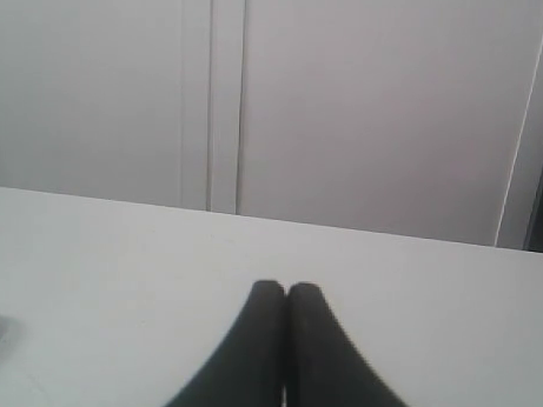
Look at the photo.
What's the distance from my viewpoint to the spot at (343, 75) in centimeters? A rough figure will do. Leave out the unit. 107
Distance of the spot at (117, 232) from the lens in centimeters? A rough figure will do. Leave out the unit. 72
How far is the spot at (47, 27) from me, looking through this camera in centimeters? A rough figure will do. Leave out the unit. 111
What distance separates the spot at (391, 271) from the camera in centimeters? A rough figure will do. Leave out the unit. 67
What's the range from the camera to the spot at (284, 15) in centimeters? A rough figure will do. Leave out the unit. 105
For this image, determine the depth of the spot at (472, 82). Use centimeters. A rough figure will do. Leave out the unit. 105
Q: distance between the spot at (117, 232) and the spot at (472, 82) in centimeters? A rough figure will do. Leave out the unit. 70
